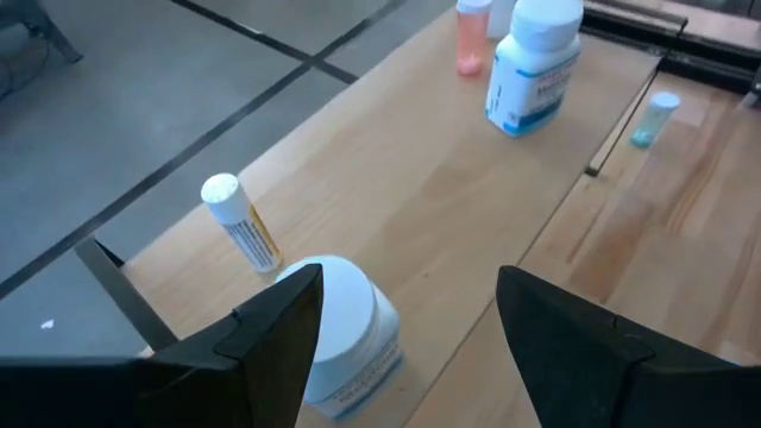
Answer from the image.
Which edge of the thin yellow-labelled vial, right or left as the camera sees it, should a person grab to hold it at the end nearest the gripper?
Right

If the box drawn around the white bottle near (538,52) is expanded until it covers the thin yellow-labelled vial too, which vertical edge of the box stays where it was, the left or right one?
Right

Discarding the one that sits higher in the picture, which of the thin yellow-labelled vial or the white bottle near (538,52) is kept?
The thin yellow-labelled vial

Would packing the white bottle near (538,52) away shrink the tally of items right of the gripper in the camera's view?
Yes

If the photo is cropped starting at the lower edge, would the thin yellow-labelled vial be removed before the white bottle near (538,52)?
Yes

